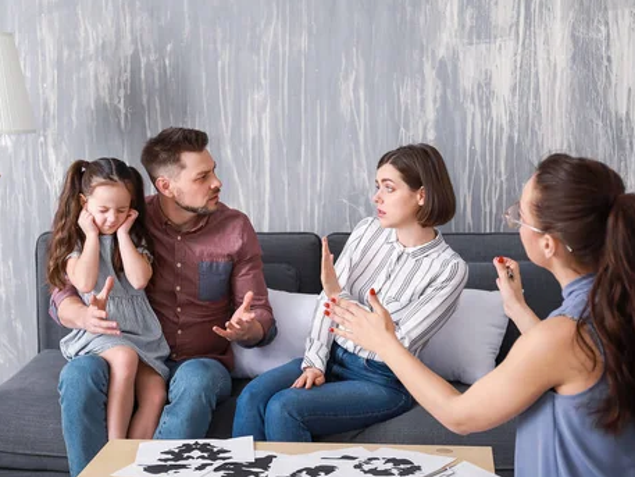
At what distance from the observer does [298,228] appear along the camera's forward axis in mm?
3541

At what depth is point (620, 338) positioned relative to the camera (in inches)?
62.2

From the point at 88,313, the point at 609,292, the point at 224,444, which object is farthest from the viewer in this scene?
the point at 88,313

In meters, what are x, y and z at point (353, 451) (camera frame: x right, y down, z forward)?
(0.07, 0.43, 2.09)

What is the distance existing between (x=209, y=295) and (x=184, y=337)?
0.46ft

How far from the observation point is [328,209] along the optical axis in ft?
11.6

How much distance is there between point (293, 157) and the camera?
350cm

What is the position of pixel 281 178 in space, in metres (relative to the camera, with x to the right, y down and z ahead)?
(-0.12, -0.20, 3.51)

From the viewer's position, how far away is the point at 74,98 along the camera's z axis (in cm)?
353

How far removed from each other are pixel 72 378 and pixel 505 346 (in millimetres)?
1227

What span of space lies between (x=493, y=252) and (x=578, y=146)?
50 cm

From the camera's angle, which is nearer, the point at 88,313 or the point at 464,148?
the point at 88,313

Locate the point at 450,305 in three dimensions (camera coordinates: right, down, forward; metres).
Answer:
(0.34, 0.17, 2.69)

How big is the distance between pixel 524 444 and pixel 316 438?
0.99 m

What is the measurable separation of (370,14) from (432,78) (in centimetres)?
29

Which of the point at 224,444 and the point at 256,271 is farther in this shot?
the point at 256,271

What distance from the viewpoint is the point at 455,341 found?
2895 mm

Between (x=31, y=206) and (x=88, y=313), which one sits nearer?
(x=88, y=313)

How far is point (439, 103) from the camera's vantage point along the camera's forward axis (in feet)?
11.3

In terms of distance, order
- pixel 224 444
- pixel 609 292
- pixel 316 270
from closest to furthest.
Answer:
pixel 609 292 < pixel 224 444 < pixel 316 270

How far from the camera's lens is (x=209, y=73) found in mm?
3476

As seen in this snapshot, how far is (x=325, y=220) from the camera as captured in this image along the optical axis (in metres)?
3.53

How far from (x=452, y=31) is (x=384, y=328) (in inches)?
69.6
